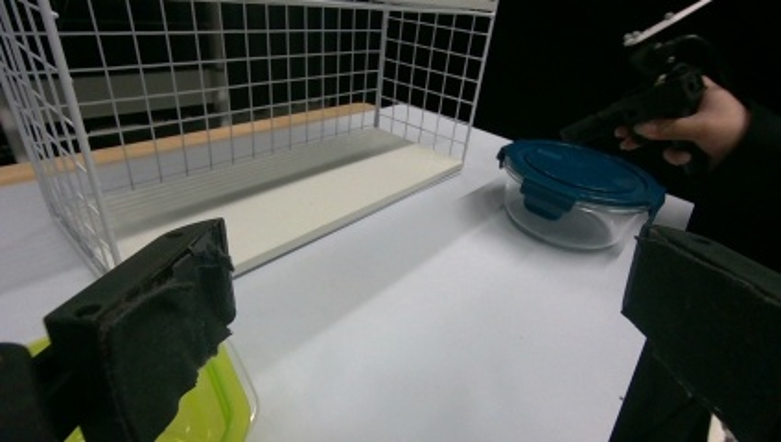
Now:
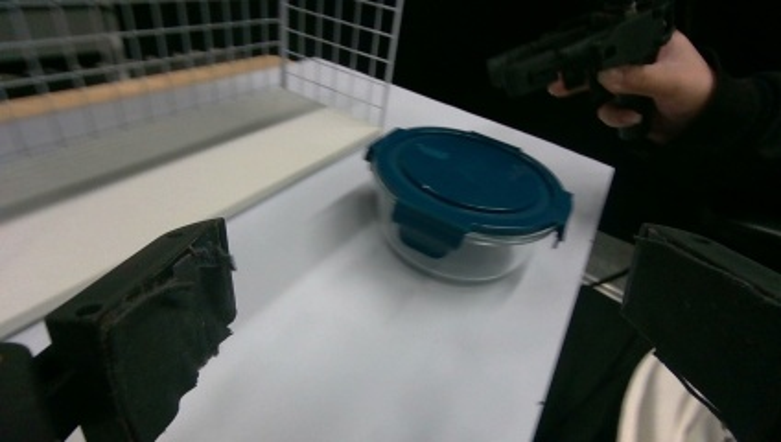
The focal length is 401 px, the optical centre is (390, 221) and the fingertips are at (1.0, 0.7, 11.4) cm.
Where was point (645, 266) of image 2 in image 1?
[701, 212]
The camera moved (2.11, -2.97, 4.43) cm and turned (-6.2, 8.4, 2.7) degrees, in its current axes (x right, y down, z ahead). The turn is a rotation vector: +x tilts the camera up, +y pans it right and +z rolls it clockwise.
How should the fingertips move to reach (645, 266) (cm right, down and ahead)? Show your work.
Match in image 1: (701, 212)
Lens distortion: small
Without the rotation = (701, 212) rotated by (6.2, -8.4, -2.7) degrees = (617, 159)
Disparity in y = 159 − 266 = -107 px
Pixels from centre = 159 − 221 = -62 px
Depth = (focal length × move down − pixels from centre × move ahead) / disparity = (401 × (-2.97) − (-62) × 4.43) / (-107) = (-1190.97 − (-274.66)) / (-107) = -916.31 / (-107) = 8.6 cm
Right of the camera = (x − centre x) × depth / focal length = (645 − 390) × 8.6 / 401 = 5.5 cm
Down from the camera = (y − centre y) × depth / focal length = (266 − 221) × 8.6 / 401 = 1.0 cm
From the fingertips = (right, down, depth) − fingertips = (5.5, 1.0, 8.6) − (1.0, 0.7, 11.4) = (4.5, 0.3, -2.8) cm
Between the fingers? maybe
